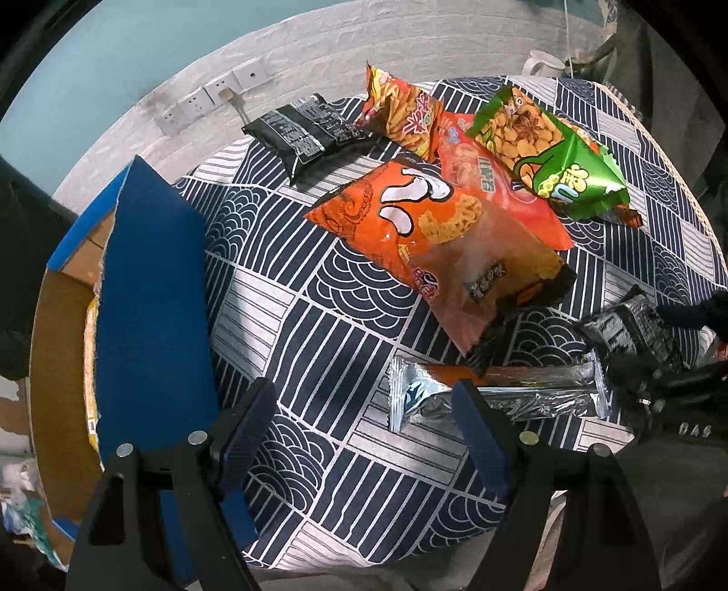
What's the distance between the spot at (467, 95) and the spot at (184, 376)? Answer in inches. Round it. 15 in or so.
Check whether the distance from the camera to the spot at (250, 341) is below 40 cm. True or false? True.
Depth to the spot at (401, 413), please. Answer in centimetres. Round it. It's roughly 16 cm from the lens.
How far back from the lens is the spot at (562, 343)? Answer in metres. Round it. About 0.17 m.
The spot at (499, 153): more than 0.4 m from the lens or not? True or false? False.
